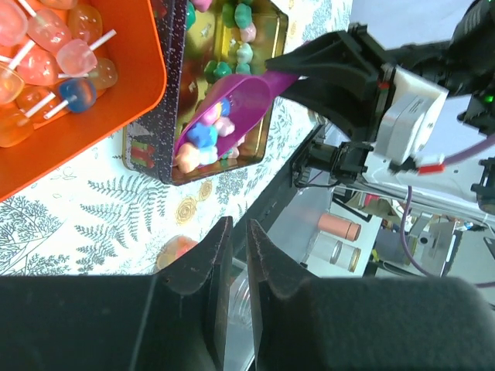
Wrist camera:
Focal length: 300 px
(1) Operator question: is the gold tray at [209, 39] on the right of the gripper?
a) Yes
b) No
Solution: b)
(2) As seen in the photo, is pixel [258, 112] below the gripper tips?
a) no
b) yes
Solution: a)
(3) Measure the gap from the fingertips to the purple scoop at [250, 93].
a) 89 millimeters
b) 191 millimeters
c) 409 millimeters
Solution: b)
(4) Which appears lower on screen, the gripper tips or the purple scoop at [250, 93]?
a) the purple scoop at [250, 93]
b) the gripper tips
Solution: b)
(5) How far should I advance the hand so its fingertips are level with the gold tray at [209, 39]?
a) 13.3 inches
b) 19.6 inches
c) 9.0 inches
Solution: c)
